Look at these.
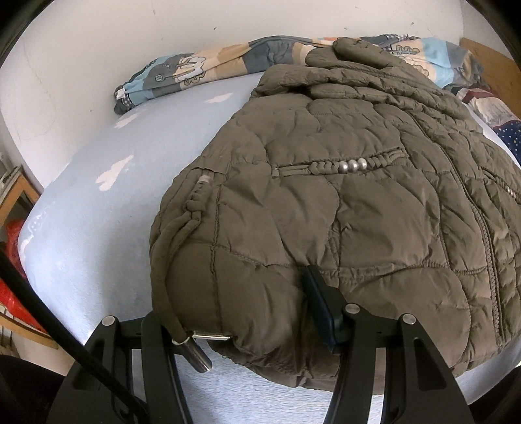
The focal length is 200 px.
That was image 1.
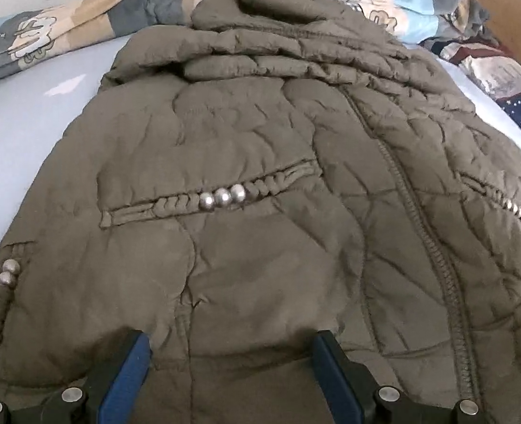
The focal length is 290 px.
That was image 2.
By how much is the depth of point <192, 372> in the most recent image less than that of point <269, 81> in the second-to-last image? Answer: 158 mm.
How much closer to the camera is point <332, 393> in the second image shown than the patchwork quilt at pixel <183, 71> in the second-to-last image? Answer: 494 mm.
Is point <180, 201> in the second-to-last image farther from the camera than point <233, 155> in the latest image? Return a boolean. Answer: False
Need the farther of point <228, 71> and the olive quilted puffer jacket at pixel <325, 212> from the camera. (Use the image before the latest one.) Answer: Point <228, 71>.
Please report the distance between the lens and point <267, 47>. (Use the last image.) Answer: 263 mm.
